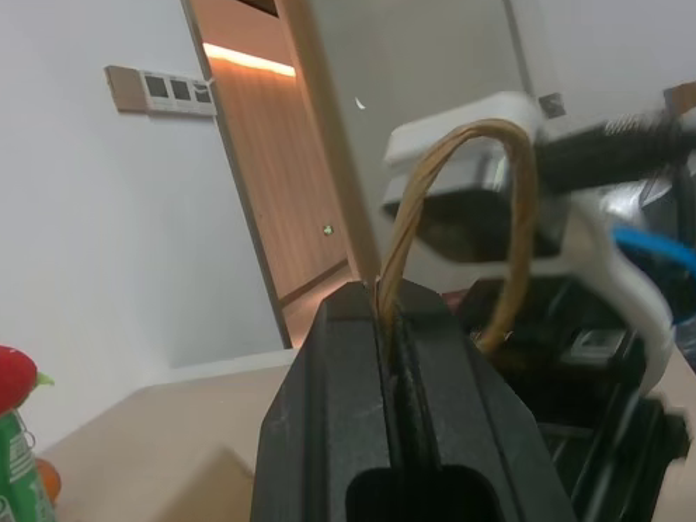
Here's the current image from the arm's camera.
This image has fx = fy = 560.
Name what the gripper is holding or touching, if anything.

a brown twisted cord loop

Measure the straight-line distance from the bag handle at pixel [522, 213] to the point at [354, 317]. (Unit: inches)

1.7

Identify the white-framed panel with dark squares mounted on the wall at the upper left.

a wall switch panel

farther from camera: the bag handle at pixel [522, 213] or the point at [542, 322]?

point at [542, 322]

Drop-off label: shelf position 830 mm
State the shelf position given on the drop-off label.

830 mm

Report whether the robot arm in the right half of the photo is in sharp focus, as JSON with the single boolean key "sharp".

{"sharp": false}

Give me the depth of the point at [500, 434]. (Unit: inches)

2.5

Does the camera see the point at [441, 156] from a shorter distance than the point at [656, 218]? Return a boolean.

true

